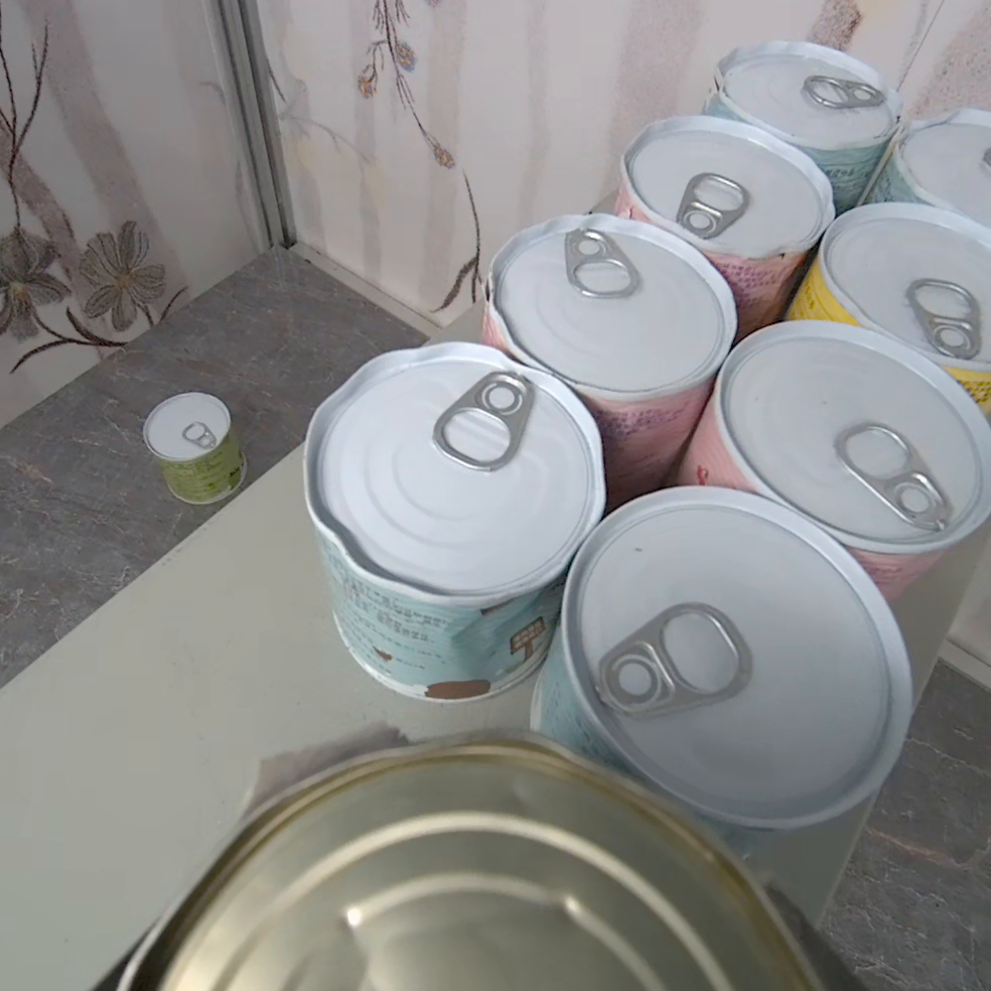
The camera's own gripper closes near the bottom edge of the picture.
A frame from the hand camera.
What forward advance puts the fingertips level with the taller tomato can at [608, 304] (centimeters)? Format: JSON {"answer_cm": 15.1}
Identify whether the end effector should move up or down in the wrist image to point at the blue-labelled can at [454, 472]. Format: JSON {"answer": "up"}
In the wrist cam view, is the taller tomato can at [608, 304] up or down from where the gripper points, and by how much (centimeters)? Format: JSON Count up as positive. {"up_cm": 5.6}
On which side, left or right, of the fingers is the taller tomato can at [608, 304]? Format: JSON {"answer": "right"}
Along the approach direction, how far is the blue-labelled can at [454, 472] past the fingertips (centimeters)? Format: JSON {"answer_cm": 9.7}
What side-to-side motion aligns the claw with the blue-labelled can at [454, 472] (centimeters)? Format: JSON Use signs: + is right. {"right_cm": -0.3}
